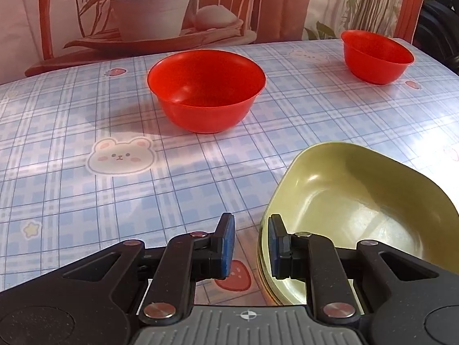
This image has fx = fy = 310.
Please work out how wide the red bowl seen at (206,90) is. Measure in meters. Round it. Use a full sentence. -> To grasp the red bowl seen at (206,90), the gripper must open about 0.11 meters.
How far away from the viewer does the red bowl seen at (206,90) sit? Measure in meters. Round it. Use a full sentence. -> The z-distance from the camera to the red bowl seen at (206,90) is 0.34 meters.
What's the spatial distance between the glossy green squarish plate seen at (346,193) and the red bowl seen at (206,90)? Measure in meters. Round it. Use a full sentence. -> Measured point to point, the glossy green squarish plate seen at (346,193) and the red bowl seen at (206,90) are 0.20 meters apart.
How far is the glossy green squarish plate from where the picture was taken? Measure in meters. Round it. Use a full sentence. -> The distance between the camera and the glossy green squarish plate comes out to 0.23 meters.
